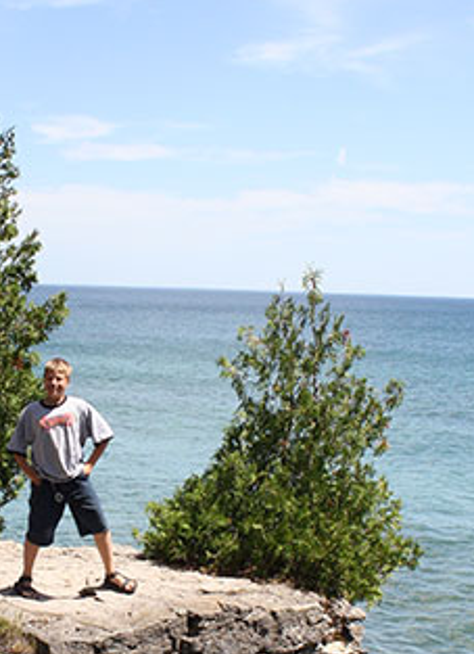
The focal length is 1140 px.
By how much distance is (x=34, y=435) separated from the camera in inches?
444

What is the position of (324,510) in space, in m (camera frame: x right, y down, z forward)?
(1.08, 2.26, 14.07)

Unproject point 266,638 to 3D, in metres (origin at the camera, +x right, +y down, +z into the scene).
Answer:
(0.32, 3.22, 11.64)

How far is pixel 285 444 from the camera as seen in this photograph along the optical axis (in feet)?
48.6

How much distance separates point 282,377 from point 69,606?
5238mm

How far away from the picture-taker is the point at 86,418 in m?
11.5

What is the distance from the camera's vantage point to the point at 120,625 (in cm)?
1043

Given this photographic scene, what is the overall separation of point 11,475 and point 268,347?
13.9 ft

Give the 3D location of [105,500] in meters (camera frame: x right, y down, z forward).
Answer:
(-4.10, 5.41, 35.26)

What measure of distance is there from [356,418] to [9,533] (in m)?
18.4

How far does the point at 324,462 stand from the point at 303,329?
1.91 m

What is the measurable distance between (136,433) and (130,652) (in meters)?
42.1

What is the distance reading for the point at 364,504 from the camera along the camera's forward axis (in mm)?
14148

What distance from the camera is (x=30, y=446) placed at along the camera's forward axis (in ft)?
37.2

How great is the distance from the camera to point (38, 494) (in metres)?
11.3

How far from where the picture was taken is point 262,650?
38.0ft

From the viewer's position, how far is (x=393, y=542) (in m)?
14.1
